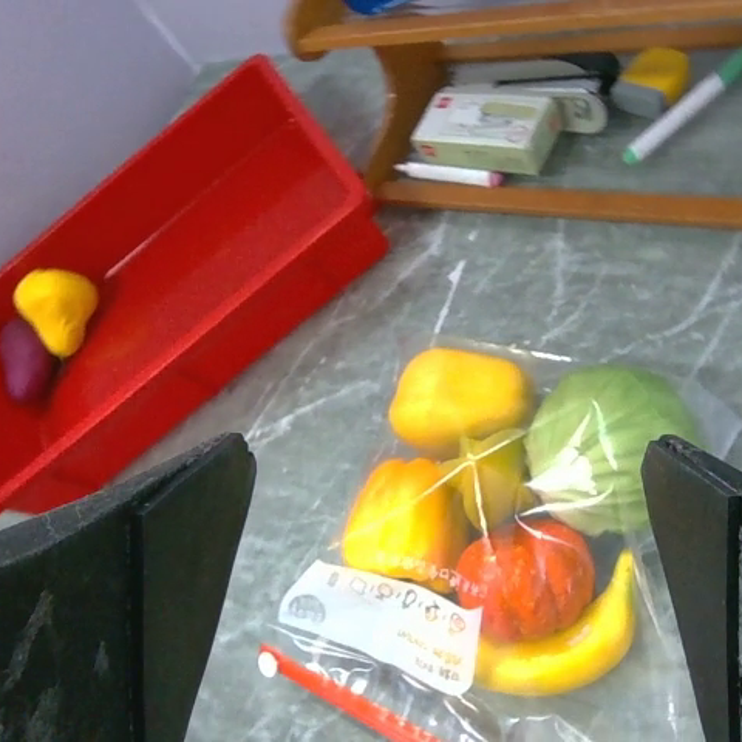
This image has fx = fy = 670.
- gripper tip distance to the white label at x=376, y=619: 28.3 centimetres.
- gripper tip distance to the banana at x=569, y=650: 25.7 centimetres.
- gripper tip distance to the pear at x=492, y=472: 24.8 centimetres.
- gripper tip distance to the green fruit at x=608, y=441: 21.5 centimetres.
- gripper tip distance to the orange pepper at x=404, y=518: 26.6 centimetres.
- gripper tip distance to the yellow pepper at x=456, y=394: 27.4 centimetres.
